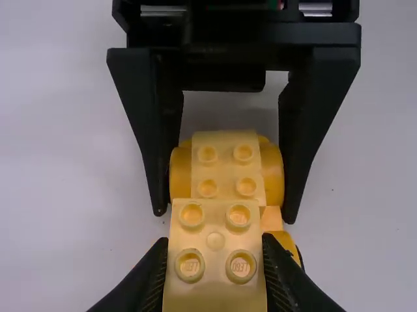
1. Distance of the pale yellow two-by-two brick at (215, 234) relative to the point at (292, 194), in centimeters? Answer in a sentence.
Between the point at (292, 194) and the pale yellow two-by-two brick at (215, 234), the distance is 4.7 centimeters.
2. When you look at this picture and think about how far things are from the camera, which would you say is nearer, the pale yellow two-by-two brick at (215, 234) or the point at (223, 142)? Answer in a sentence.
Between the pale yellow two-by-two brick at (215, 234) and the point at (223, 142), the lens is nearest to the pale yellow two-by-two brick at (215, 234).
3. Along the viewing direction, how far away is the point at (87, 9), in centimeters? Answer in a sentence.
Measured from the camera, the point at (87, 9) is 24.0 centimeters away.
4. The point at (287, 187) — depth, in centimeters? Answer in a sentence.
The point at (287, 187) appears at a camera distance of 11.6 centimeters.
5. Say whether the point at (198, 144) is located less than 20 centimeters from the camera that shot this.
Yes.
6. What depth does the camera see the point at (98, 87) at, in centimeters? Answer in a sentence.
The camera sees the point at (98, 87) at a depth of 19.1 centimeters.
